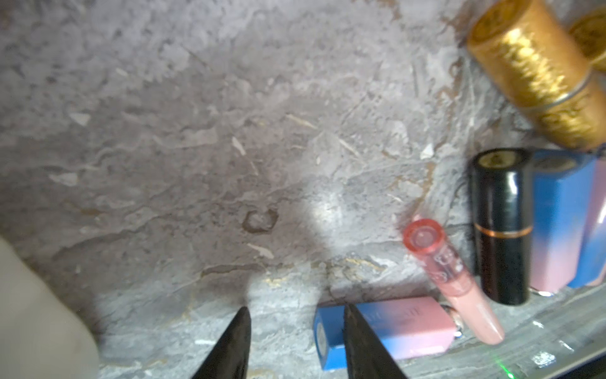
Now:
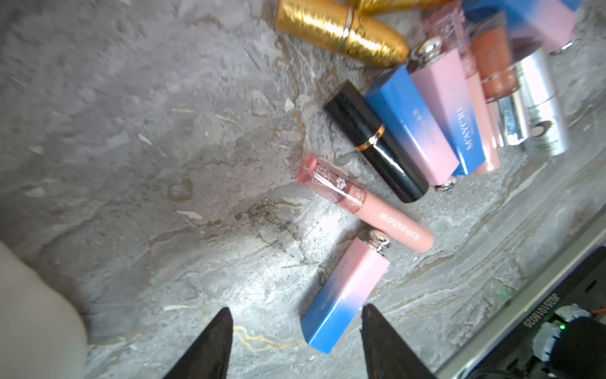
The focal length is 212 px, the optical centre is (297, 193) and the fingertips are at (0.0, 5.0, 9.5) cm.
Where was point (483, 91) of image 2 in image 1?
out of view
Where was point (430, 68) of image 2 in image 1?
out of view
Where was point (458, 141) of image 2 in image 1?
[588, 256]
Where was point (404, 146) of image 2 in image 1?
[533, 246]
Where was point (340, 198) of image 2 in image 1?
[447, 281]
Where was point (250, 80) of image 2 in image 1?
[399, 106]
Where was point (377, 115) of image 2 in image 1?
[534, 210]
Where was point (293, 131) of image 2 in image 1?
[417, 185]
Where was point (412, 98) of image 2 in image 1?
[580, 200]
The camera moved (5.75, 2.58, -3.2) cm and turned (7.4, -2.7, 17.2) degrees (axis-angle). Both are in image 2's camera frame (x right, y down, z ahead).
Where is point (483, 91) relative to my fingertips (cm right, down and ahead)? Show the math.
Same point in image 1: out of view, so can't triangulate
Depth by eye: about 13.3 cm
Right of the camera: about 11.7 cm
Down from the camera: about -6.0 cm
Offset = (right, down, depth) - fingertips = (11.7, -6.0, 13.3) - (0.0, 5.0, 9.5) = (11.7, -11.0, 3.8) cm
Between the fingers? no
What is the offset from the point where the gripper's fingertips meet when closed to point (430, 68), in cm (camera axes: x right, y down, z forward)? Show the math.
Same point in image 1: out of view, so can't triangulate
Depth by eye: about 12.0 cm
Right of the camera: about 7.5 cm
Down from the camera: about -6.7 cm
Offset = (right, down, depth) - fingertips = (7.5, -6.7, 12.0) - (0.0, 5.0, 9.5) = (7.5, -11.7, 2.5) cm
Between the fingers? no
